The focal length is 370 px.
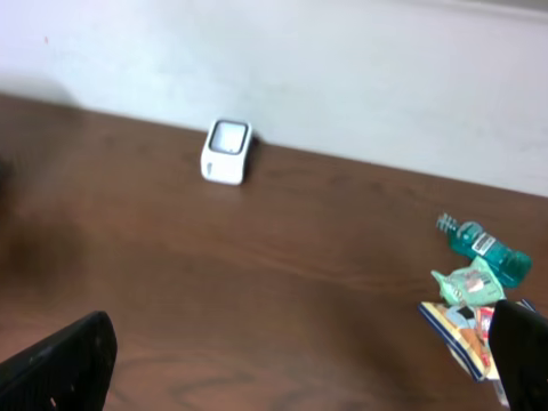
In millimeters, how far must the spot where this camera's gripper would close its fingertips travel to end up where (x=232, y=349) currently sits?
494

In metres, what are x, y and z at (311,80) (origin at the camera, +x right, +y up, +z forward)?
(0.077, 0.256, 0.755)

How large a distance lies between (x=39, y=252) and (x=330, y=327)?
1.669 feet

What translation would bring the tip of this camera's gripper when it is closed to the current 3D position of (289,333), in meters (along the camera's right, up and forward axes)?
(0.019, -0.163, 0.474)

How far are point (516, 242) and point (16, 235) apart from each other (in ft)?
3.09

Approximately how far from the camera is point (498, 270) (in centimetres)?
62.9

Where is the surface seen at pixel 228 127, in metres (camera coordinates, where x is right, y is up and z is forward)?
(-0.093, 0.165, 0.786)

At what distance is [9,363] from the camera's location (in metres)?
0.07

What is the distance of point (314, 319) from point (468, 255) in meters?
0.32

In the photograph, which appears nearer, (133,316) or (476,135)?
(133,316)

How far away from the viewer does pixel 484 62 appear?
646mm

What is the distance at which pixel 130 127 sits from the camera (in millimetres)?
913

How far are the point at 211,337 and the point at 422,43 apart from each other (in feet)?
2.02

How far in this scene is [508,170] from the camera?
0.78m

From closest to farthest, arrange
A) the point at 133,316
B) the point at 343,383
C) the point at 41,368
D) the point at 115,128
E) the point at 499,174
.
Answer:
the point at 41,368 < the point at 343,383 < the point at 133,316 < the point at 499,174 < the point at 115,128

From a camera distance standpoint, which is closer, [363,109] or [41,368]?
[41,368]

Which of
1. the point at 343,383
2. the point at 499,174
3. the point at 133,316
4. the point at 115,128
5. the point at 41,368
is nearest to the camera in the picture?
the point at 41,368

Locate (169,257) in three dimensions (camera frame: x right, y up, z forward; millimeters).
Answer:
(-181, -91, 658)

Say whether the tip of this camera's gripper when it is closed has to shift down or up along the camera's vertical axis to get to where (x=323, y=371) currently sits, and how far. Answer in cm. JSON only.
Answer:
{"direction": "down", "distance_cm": 20.6}

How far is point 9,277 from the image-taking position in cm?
62.0

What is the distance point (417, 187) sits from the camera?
2.651 ft

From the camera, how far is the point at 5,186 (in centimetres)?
76.0

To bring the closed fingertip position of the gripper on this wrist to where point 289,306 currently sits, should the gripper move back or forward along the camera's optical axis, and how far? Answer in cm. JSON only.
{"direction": "forward", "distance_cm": 50.6}

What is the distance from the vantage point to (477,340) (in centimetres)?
48.1

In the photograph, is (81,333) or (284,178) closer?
(81,333)

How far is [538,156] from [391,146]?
0.30 meters

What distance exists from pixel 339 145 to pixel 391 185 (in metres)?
0.15
